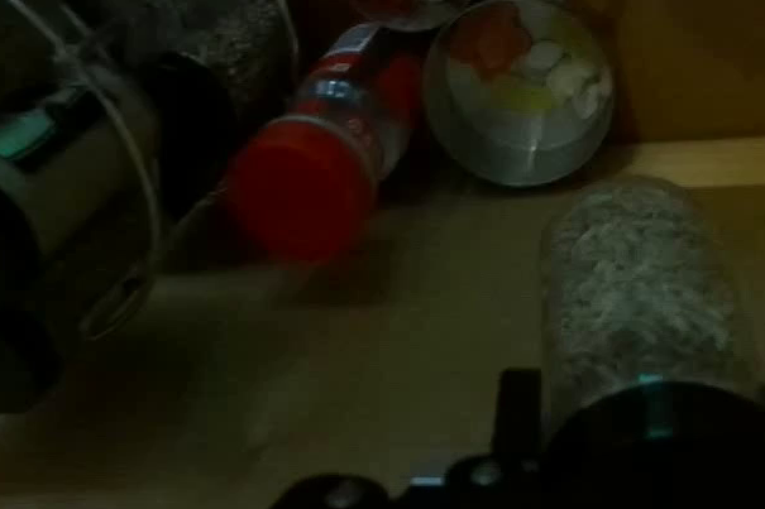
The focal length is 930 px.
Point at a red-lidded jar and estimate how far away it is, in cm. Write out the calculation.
Pixel: (307, 172)
Edges: (292, 103), (381, 180)
Size in the image = √((381 - 292)² + (180 - 103)²) = 118 px
Real size ≈ 4.8 cm
Depth = focal length × real size / size in the image = 930 × 4.8 / 118 = 37.8 cm
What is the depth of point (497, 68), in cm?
44.1
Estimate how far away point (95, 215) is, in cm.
30.4
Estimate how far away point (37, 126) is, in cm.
28.6
